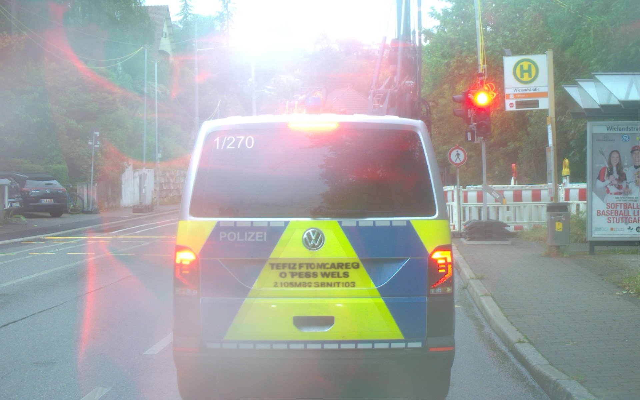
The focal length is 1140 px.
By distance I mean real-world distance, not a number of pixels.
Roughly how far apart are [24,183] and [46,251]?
1351cm

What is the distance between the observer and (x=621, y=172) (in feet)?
62.2

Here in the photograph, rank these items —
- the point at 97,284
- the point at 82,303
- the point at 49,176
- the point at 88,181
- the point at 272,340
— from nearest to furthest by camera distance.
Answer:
the point at 272,340 → the point at 82,303 → the point at 97,284 → the point at 49,176 → the point at 88,181

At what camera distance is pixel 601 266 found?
17095mm

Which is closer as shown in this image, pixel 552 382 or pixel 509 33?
pixel 552 382

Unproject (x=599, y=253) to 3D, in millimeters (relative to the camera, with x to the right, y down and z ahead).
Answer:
(4784, 968, 19434)

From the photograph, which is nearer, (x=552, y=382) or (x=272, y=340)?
(x=272, y=340)

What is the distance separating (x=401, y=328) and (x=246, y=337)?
0.95 metres

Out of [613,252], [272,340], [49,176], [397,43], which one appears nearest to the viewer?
[272,340]

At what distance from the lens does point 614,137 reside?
19.0 metres

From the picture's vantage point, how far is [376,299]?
6985 mm

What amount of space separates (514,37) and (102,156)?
17.4 meters

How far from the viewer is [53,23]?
149 feet

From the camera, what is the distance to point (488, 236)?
72.6ft

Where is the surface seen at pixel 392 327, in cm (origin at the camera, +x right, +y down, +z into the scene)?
(46, 80, 700)

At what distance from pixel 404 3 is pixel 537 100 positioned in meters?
39.4

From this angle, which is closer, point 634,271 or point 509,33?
point 634,271

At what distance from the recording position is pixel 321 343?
22.7ft

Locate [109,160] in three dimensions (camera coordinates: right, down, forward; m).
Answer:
(-7.83, -1.34, 42.93)

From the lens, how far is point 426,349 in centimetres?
700

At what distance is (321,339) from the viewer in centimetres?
696

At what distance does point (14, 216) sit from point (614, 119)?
19.1 m

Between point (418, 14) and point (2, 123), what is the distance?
3303cm
